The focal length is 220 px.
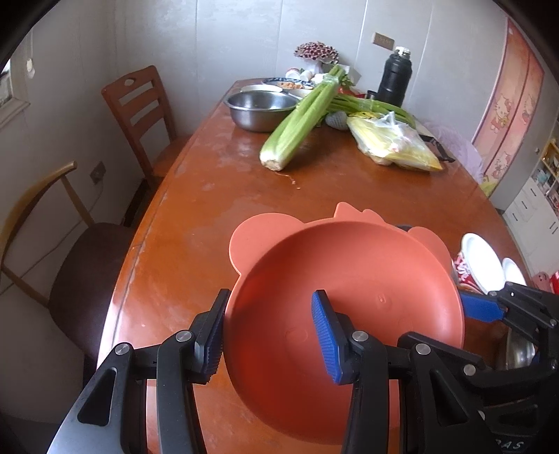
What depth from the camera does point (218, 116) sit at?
18.75 inches

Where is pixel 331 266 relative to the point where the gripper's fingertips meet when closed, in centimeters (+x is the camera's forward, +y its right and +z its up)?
(0.2, 3.6, 1.7)

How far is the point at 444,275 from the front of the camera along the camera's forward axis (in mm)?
116

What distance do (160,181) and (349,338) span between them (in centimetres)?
99.9

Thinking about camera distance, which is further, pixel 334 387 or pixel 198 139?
pixel 198 139

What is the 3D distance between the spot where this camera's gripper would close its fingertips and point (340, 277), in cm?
4.3

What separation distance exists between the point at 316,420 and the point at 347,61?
1238mm

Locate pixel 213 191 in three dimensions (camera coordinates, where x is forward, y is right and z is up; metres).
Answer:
(0.295, -0.089, 0.068)

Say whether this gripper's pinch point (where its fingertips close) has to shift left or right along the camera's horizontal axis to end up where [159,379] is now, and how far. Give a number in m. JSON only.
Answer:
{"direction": "left", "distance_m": 0.038}

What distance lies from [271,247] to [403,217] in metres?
0.275

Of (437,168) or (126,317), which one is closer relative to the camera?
(126,317)

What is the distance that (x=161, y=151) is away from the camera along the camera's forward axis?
1035 mm

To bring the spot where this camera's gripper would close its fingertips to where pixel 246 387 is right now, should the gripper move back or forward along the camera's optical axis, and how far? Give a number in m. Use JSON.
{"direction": "back", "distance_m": 0.044}

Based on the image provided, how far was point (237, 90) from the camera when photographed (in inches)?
25.05

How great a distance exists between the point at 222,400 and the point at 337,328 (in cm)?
13.8

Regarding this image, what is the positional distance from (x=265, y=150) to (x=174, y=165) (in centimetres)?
16.5

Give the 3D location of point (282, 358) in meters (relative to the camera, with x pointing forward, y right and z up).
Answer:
(0.108, 0.004, -0.067)

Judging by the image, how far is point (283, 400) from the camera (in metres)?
0.091

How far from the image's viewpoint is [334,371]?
69 mm

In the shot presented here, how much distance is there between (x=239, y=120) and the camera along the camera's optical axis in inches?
15.50

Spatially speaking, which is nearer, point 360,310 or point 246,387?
point 246,387

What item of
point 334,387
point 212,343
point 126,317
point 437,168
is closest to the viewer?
point 212,343

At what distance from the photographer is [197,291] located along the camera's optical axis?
0.205 m

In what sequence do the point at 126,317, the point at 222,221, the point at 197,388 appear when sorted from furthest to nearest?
the point at 222,221, the point at 126,317, the point at 197,388

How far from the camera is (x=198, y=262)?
0.741ft

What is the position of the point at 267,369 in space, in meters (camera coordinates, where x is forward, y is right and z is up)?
(0.101, -0.004, -0.070)

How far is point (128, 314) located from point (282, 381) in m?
0.177
